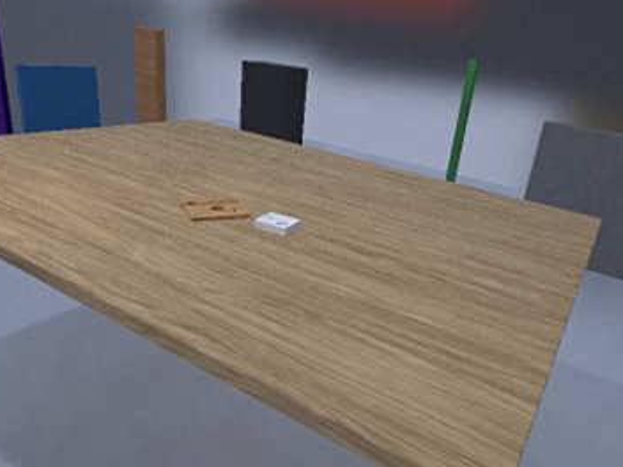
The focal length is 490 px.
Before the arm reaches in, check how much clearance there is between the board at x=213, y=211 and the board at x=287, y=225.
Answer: 3.7 centimetres
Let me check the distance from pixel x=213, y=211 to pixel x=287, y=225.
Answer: 17.4 centimetres
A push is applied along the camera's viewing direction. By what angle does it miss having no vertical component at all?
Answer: 22°
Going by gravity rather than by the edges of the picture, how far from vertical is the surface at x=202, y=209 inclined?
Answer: 88°
